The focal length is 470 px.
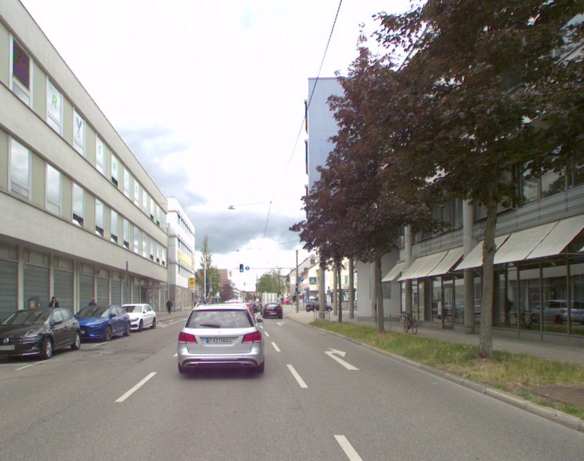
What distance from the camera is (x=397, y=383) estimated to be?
29.4 ft

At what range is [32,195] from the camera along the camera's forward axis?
19.2 metres

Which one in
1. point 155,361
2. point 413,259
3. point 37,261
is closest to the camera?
point 155,361

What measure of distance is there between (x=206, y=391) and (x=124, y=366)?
3798 millimetres

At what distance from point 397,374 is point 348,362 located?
181 cm

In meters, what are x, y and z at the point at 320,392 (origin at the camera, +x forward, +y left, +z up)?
(7.59, -0.43, -2.65)

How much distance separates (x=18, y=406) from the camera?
623cm

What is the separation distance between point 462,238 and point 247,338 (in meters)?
17.4

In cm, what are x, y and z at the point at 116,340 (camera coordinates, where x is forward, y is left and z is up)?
(1768, 713, -435)

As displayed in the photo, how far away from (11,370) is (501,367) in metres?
10.9

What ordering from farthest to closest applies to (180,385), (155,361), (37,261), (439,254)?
(439,254) > (37,261) > (155,361) > (180,385)

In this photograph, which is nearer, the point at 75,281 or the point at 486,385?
the point at 486,385

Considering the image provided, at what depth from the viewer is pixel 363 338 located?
56.1 feet

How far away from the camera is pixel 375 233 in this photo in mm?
18820

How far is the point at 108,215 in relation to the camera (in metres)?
30.6

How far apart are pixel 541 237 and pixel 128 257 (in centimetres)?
2754

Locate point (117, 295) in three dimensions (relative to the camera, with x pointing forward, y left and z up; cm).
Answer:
(3453, 1370, -495)

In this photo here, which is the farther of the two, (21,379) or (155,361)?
(155,361)

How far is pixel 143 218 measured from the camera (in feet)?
133

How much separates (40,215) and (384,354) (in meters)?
15.4

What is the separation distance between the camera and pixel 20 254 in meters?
19.1

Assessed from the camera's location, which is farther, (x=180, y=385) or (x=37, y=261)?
(x=37, y=261)

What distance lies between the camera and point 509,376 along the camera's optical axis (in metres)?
9.10
